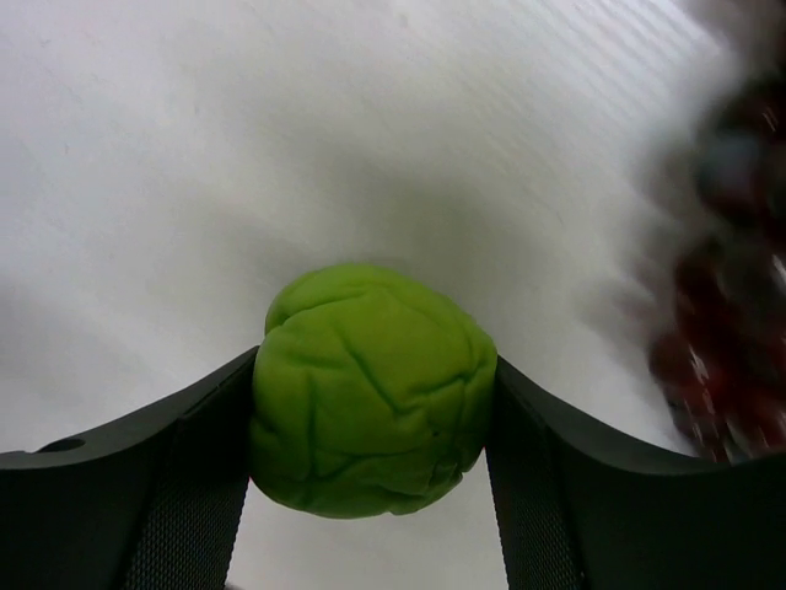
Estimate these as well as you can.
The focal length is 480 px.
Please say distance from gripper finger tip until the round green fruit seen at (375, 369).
43 millimeters

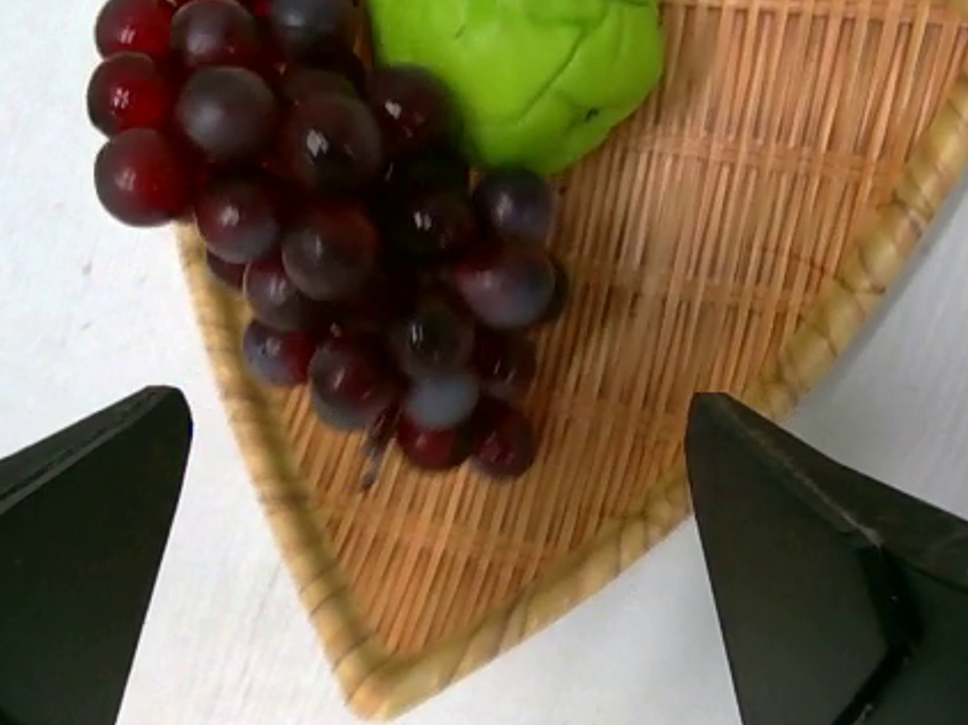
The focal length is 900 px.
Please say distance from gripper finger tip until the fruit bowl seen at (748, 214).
124 millimeters

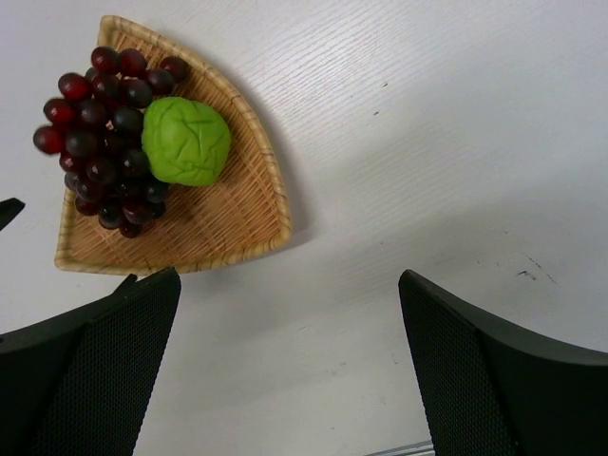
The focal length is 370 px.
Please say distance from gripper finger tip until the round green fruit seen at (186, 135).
166 millimeters

